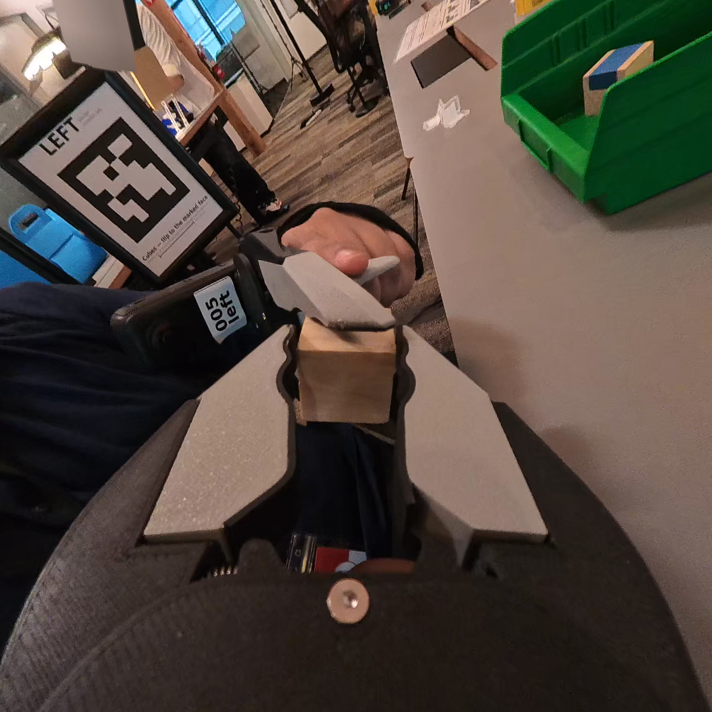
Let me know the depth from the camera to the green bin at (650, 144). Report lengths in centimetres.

~24.4 cm.

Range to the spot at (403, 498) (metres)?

~0.077 m.

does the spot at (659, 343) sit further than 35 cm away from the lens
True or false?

False.

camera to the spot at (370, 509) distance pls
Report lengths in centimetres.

~37.7 cm.

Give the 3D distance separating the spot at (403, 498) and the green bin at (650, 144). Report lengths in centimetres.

~30.6 cm.

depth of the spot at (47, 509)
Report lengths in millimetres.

~251 mm.

